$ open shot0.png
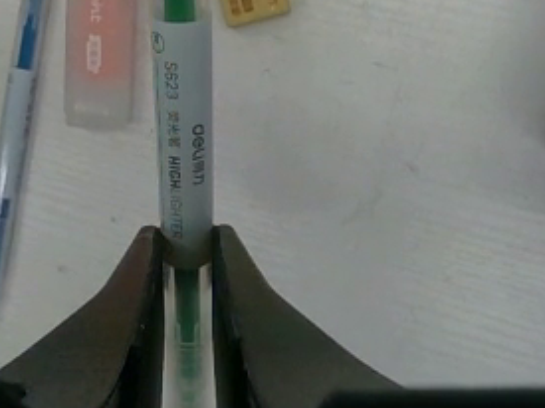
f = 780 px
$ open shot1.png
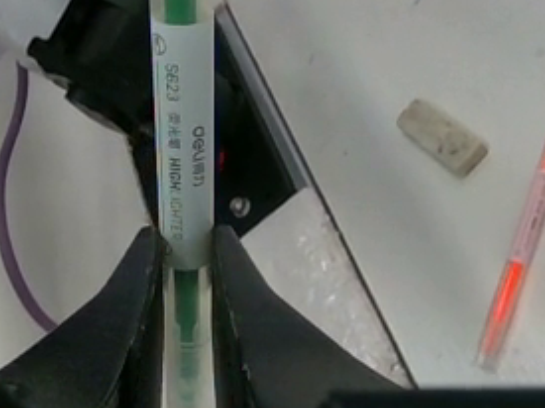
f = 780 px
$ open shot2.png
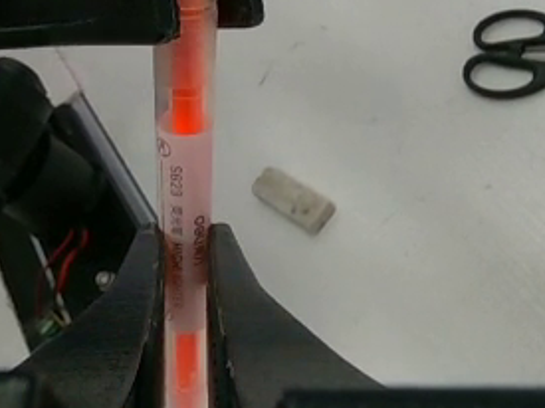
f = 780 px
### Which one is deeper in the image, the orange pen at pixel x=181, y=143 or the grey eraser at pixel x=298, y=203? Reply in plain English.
Out of the grey eraser at pixel x=298, y=203 and the orange pen at pixel x=181, y=143, the one further from the camera is the grey eraser.

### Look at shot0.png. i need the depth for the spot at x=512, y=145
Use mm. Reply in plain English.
The spot at x=512, y=145 has a depth from the camera of 271 mm.

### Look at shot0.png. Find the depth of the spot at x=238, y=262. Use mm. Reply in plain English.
The spot at x=238, y=262 appears at a camera distance of 124 mm.

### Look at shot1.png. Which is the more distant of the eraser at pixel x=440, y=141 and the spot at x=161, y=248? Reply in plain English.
Looking at the eraser at pixel x=440, y=141 and the spot at x=161, y=248, the one further back is the eraser at pixel x=440, y=141.

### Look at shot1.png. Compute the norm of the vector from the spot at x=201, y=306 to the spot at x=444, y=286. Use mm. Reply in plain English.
The Euclidean distance from the spot at x=201, y=306 to the spot at x=444, y=286 measures 288 mm.

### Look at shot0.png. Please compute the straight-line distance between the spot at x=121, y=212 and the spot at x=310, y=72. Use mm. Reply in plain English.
The spot at x=121, y=212 and the spot at x=310, y=72 sit about 85 mm from each other.

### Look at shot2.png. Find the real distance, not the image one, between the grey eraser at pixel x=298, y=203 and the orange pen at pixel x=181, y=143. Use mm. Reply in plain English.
The distance from the grey eraser at pixel x=298, y=203 to the orange pen at pixel x=181, y=143 is 339 mm.

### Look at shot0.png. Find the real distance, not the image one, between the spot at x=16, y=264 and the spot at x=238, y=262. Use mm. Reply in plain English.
The actual distance between the spot at x=16, y=264 and the spot at x=238, y=262 is close to 192 mm.

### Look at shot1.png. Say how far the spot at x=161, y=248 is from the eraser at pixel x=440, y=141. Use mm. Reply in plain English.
Measured in 3D, the distance from the spot at x=161, y=248 to the eraser at pixel x=440, y=141 is 324 mm.

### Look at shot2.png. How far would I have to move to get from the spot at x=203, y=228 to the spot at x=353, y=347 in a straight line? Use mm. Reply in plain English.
The vector from the spot at x=203, y=228 to the spot at x=353, y=347 has a length of 295 mm.

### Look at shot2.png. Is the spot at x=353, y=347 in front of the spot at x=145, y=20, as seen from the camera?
no

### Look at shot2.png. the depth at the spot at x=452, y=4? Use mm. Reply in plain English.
The spot at x=452, y=4 sits 491 mm from the camera.

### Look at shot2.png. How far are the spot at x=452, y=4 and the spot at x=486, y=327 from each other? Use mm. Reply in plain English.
The estimated distance from the spot at x=486, y=327 to the spot at x=452, y=4 is 208 mm.

